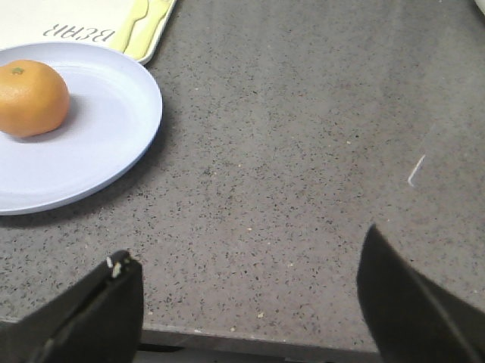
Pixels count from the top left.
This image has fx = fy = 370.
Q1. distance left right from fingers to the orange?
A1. left: 7.2 inches

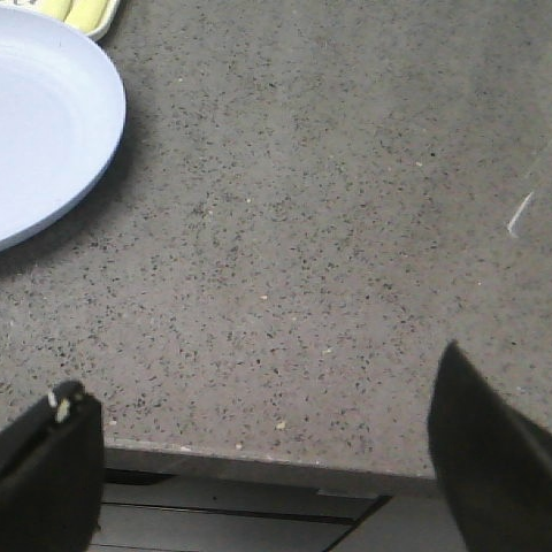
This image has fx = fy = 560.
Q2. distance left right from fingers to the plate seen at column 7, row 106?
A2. left: 6.6 inches

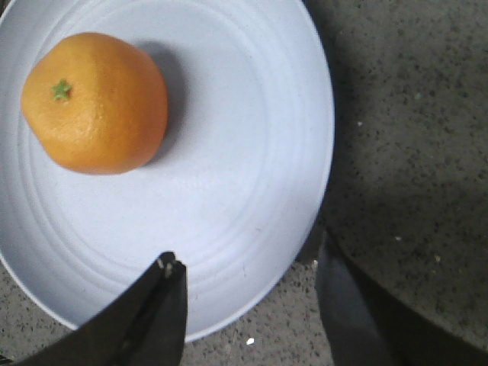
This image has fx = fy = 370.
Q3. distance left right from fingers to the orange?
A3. left: 2.8 inches

